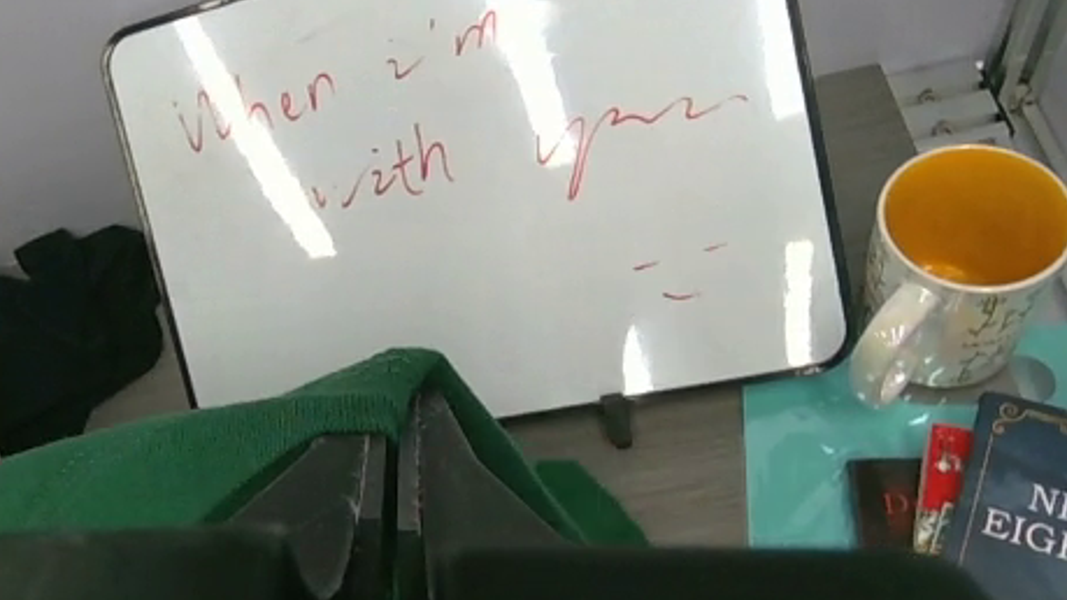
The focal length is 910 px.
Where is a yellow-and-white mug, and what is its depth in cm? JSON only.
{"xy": [977, 222], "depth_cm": 49.5}
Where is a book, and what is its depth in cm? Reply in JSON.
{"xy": [884, 484], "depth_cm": 49.5}
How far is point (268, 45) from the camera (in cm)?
56.1
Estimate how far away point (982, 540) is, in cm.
43.8
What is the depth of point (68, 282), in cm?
71.8
